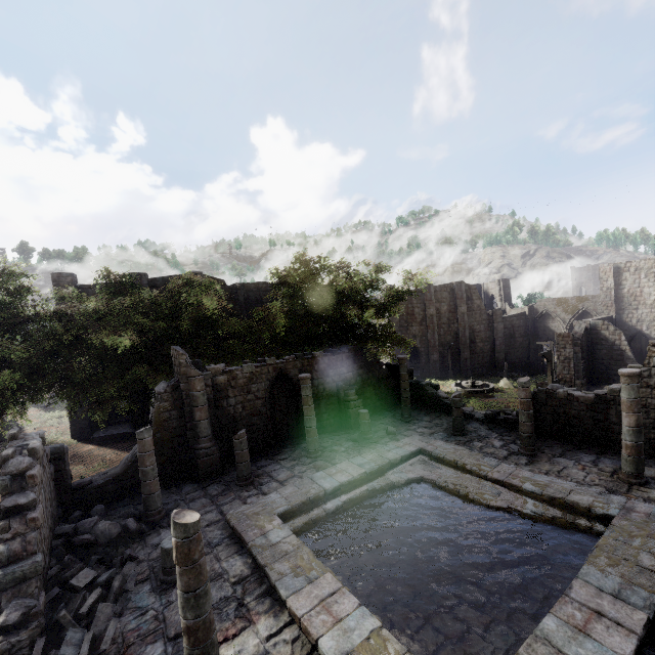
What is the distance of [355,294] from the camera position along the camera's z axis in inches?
779

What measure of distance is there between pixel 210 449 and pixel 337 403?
25.9 ft

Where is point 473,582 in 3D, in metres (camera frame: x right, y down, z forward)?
(3.71, 6.50, 8.34)

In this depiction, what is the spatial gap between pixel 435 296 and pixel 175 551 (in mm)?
40993

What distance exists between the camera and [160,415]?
14.3 metres

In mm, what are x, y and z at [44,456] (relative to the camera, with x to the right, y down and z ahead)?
(-8890, 4067, 10289)

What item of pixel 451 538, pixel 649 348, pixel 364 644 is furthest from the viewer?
pixel 649 348

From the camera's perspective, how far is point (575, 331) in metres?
31.5

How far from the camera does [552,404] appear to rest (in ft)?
51.5

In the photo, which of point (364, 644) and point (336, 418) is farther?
point (336, 418)

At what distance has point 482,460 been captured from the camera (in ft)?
44.5

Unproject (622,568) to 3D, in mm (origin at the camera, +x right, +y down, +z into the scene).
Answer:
(6878, 5614, 7629)

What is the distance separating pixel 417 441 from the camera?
16.0 meters

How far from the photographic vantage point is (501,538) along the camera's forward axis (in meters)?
9.79

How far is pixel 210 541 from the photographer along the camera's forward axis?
1044 centimetres

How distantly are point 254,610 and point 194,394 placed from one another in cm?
883

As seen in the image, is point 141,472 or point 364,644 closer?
point 364,644

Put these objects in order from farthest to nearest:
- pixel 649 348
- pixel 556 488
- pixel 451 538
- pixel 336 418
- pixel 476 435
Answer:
pixel 336 418 → pixel 476 435 → pixel 649 348 → pixel 556 488 → pixel 451 538

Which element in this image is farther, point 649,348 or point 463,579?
point 649,348

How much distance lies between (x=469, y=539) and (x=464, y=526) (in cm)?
64

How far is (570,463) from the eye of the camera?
43.7 ft

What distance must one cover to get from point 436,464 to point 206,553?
970 centimetres

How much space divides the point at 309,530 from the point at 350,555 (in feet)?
5.95
